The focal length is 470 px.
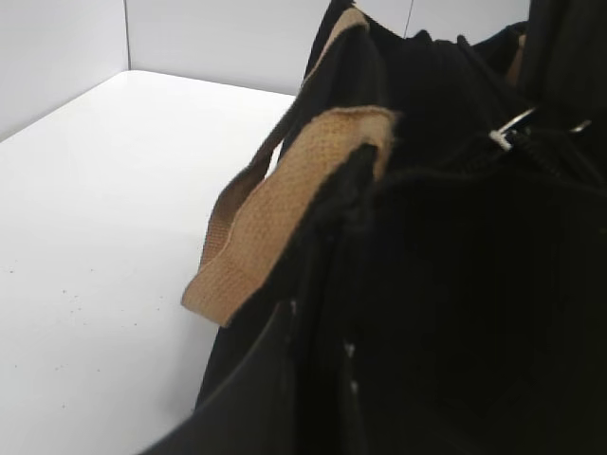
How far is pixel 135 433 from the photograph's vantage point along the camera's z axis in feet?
0.714

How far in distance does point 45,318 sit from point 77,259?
0.184 ft

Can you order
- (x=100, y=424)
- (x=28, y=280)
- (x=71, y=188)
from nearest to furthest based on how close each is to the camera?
(x=100, y=424), (x=28, y=280), (x=71, y=188)

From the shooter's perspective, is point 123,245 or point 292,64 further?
point 292,64

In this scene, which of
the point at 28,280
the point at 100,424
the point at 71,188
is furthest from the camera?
the point at 71,188

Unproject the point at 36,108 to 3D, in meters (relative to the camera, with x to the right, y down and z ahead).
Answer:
(-0.273, -0.106, 0.481)

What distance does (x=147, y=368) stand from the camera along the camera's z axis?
24.9 centimetres

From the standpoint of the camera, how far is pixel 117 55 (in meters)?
0.599

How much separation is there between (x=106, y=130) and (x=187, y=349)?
0.306 metres

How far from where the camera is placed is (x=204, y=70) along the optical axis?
626 millimetres

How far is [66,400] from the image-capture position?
0.229 meters

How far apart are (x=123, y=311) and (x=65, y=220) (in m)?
0.115

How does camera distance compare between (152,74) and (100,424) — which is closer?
(100,424)

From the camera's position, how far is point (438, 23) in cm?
59.3

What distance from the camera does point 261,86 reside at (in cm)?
62.7

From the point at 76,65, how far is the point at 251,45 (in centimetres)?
20.8

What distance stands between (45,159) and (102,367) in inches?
10.01

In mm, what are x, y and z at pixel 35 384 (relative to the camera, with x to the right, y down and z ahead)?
(-134, 86, 235)

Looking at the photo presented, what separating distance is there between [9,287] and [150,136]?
0.750 feet

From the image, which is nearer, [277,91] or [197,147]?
[197,147]

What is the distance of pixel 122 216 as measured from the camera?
36.3cm

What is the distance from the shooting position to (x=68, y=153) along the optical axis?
17.28 inches

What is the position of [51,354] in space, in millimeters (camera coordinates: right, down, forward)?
(-134, 76, 251)
